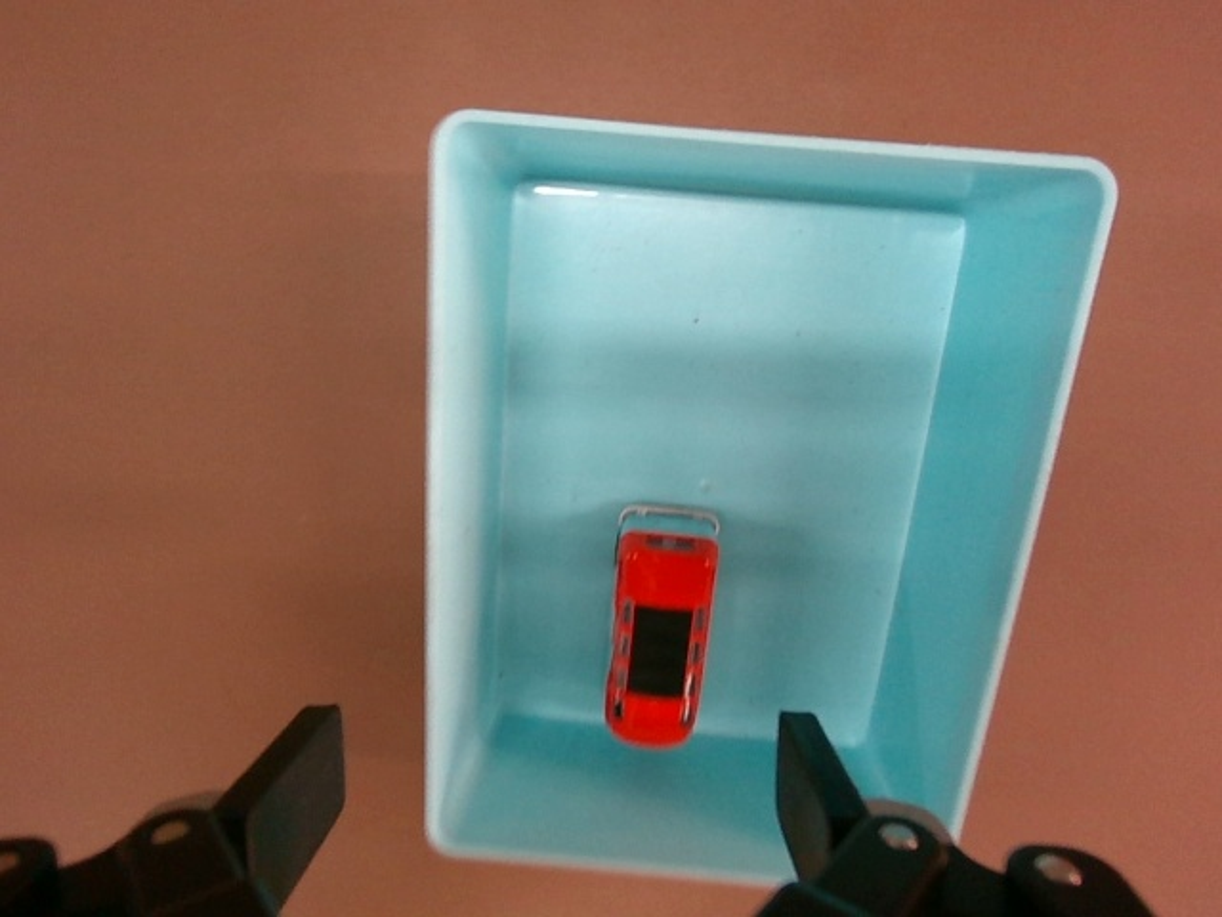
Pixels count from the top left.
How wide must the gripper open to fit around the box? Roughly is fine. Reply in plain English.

Measured across, the box comes to 24 centimetres.

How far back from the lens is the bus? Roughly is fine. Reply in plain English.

The bus sits 35 centimetres from the camera.

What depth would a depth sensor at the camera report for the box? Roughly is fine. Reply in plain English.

The picture puts the box at a depth of 32 centimetres.

